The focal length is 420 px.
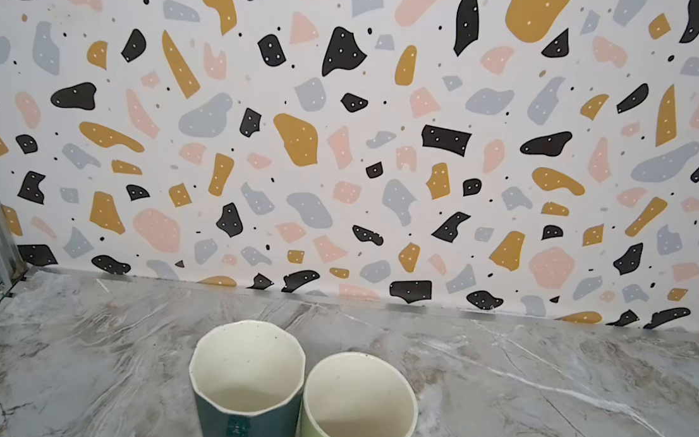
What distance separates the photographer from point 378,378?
33.2 centimetres

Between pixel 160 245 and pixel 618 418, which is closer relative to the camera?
pixel 618 418

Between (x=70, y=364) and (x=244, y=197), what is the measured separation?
24.8cm

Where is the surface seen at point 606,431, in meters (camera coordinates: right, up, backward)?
(0.258, -0.203, -0.435)

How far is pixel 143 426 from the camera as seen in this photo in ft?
1.171

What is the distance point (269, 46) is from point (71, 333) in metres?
0.352

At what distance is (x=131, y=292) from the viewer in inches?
19.49

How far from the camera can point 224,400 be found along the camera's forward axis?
1.085 ft

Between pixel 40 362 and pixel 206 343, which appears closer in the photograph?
pixel 206 343

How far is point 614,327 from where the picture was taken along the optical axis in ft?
1.980

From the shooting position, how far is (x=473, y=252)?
0.554 m

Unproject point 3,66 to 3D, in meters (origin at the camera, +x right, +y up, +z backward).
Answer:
(-0.348, 0.142, -0.415)

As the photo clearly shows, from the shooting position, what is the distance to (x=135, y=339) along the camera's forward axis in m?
0.437

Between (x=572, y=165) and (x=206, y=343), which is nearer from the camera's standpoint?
(x=206, y=343)

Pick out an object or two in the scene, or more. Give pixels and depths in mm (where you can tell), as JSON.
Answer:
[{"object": "light green mug", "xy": [352, 433]}, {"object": "dark green mug", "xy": [245, 395], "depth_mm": 347}]

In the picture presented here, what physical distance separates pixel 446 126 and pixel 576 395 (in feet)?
1.008

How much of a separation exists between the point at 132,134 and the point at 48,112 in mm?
87

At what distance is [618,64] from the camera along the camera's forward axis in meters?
0.459
